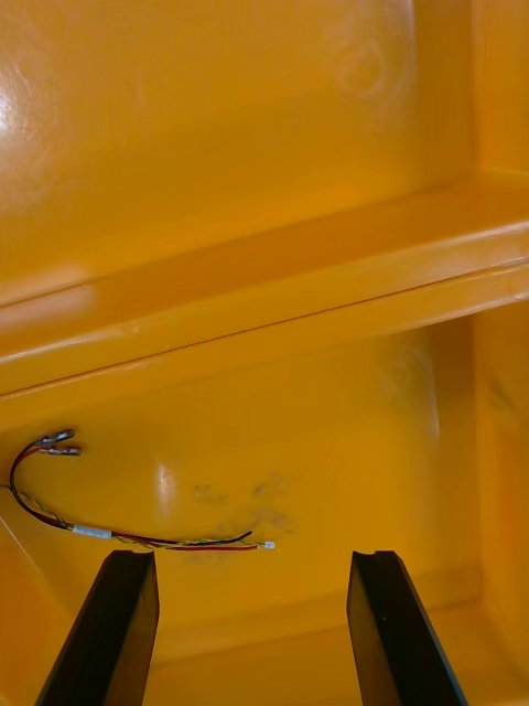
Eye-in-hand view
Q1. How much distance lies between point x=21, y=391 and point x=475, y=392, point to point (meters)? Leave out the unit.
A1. 0.233

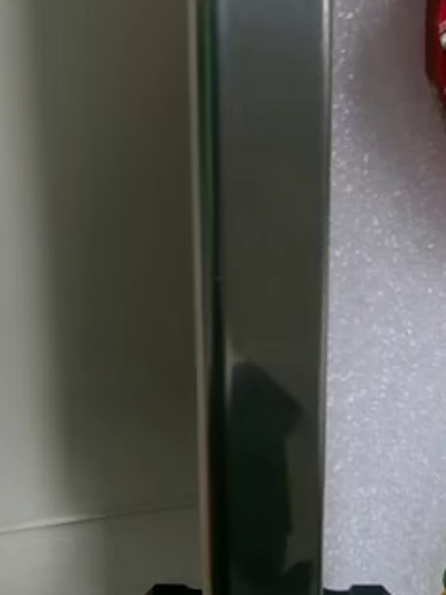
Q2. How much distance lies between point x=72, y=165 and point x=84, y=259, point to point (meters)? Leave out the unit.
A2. 0.014

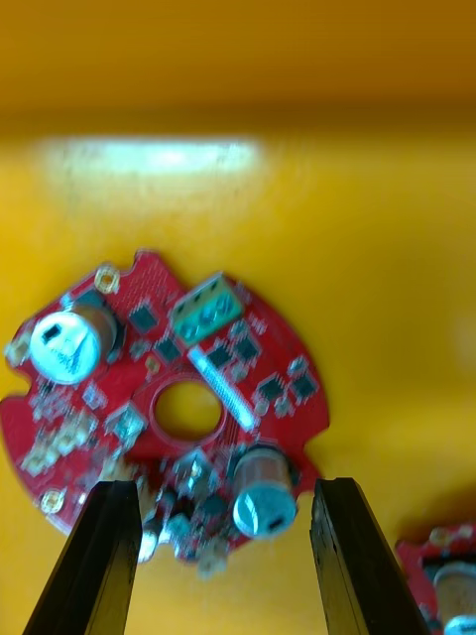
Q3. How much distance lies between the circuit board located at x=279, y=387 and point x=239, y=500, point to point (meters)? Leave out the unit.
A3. 0.031

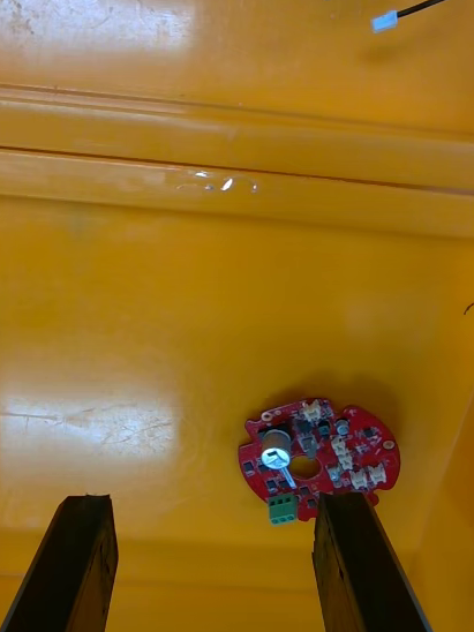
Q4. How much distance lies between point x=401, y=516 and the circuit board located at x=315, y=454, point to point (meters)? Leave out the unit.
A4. 0.087

